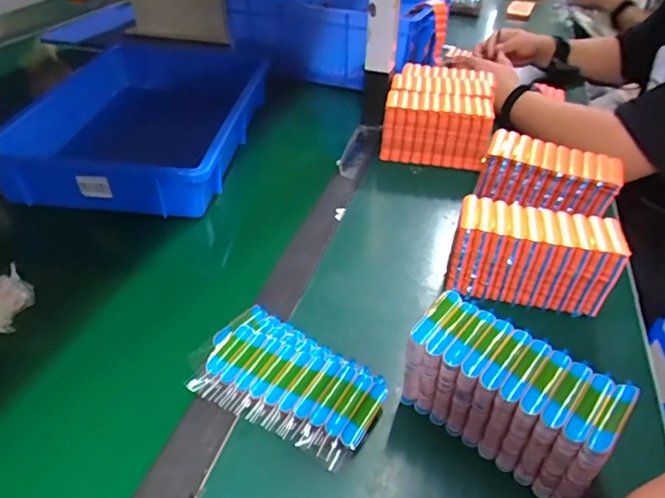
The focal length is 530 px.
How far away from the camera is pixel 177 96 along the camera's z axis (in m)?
1.04

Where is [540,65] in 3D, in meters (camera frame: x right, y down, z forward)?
(0.471, -0.415, 1.190)

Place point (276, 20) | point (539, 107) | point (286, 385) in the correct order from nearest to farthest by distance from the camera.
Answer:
point (286, 385)
point (539, 107)
point (276, 20)

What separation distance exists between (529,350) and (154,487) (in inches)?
11.63

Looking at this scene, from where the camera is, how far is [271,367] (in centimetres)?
46.6

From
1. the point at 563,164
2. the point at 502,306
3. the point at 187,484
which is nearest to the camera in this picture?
the point at 187,484

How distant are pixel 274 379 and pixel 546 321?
0.31m

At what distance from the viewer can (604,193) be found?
63.7 cm

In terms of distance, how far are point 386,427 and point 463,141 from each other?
0.49 metres

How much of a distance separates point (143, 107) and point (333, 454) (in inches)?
33.21

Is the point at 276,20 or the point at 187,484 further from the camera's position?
the point at 276,20

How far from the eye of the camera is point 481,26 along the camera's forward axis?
6.451 feet

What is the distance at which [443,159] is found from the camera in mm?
801

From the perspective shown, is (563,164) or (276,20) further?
(276,20)

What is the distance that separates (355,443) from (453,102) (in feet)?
1.87

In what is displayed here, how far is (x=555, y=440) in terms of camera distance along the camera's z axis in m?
0.36

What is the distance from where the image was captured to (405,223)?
68.6 centimetres

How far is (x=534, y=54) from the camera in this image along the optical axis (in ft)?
3.77

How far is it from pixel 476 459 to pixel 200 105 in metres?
0.86

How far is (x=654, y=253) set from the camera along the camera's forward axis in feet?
2.99

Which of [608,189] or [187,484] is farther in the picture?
[608,189]

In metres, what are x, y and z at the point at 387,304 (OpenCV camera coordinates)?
(0.058, 0.058, 0.558)

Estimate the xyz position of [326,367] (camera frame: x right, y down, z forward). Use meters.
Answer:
(-0.005, 0.104, 0.463)
